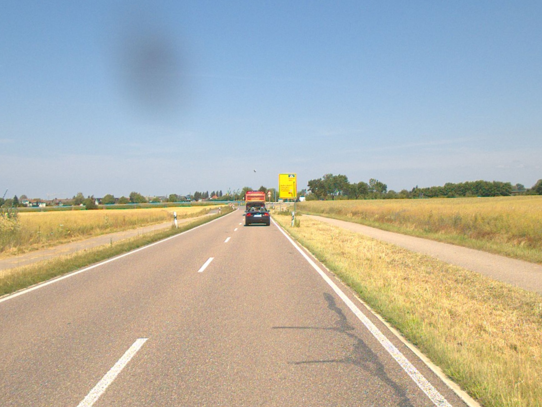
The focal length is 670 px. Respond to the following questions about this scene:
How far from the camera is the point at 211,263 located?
57.4 ft

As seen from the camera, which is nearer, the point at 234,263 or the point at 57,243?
the point at 234,263

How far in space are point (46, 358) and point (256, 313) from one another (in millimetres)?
3382

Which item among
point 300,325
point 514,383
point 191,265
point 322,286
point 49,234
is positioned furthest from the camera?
point 49,234

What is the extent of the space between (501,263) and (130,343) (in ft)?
44.6

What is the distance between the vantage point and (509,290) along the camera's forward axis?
1282cm

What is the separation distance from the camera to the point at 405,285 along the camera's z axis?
42.4 ft

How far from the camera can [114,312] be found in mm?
9654

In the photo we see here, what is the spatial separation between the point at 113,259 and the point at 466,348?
14114 millimetres

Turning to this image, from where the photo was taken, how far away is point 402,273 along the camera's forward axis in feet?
51.0

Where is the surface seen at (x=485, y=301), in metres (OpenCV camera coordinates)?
(3.71, 1.62, 11.60)

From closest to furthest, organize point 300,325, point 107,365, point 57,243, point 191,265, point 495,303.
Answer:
point 107,365, point 300,325, point 495,303, point 191,265, point 57,243

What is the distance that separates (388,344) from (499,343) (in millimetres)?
1198

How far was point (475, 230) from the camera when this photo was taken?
29355 millimetres

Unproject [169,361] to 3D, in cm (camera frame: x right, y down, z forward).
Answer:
(-100, 148, 663)

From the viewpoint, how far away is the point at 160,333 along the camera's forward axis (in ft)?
26.7

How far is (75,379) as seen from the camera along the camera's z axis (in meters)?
6.06

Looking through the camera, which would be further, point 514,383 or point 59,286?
point 59,286

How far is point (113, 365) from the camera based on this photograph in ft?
21.0

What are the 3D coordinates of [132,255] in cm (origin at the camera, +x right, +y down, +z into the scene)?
(-437, 155, 2125)

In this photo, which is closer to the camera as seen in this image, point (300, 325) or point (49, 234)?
point (300, 325)

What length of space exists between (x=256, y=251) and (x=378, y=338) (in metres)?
13.9

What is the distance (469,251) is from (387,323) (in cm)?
1506
